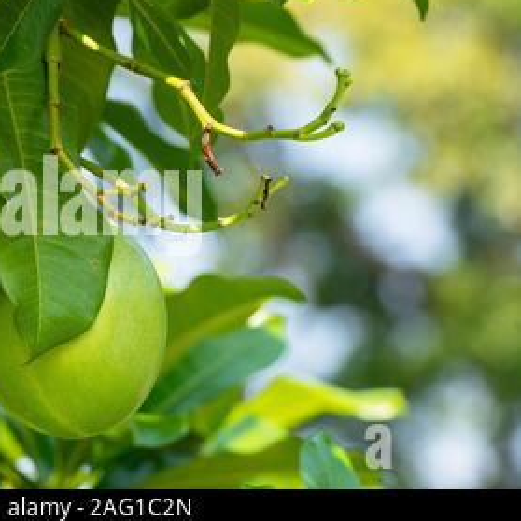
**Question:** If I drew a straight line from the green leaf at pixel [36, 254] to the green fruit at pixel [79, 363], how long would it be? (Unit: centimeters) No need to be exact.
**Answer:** Around 4 centimeters, point to point.

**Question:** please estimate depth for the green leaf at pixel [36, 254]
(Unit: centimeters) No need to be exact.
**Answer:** About 87 centimeters from the camera.

